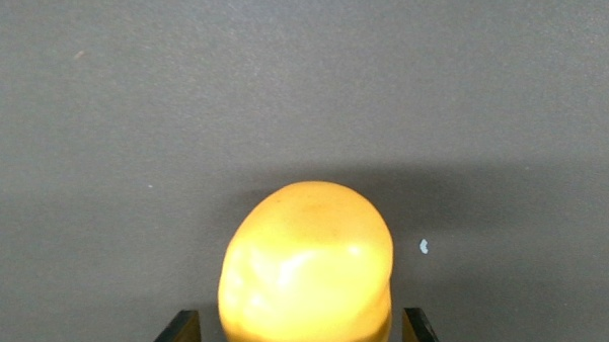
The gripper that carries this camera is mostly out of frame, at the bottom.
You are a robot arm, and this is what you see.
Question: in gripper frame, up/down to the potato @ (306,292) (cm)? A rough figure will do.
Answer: 3 centimeters up in the tool frame.

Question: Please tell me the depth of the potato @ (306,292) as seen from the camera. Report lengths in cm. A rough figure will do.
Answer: Depth: 13 centimeters.

